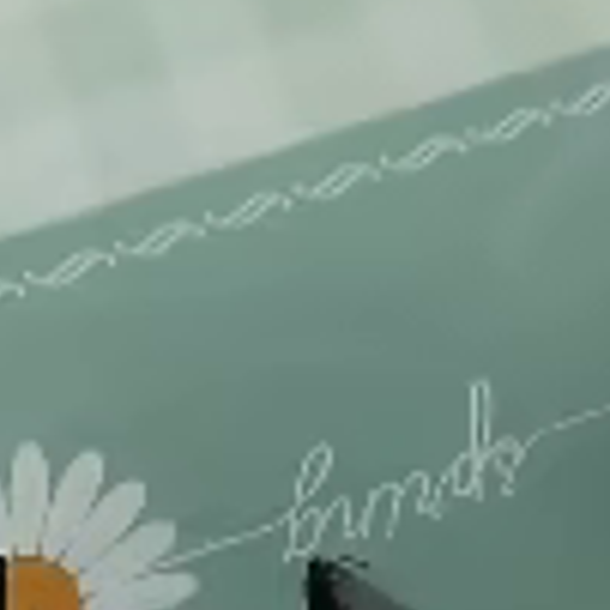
| point (x=147, y=576) distance from viewpoint | 507 millimeters |
| point (x=335, y=214) distance from point (x=280, y=147) | 32 millimeters |
| point (x=232, y=147) range from camera | 534 millimeters |
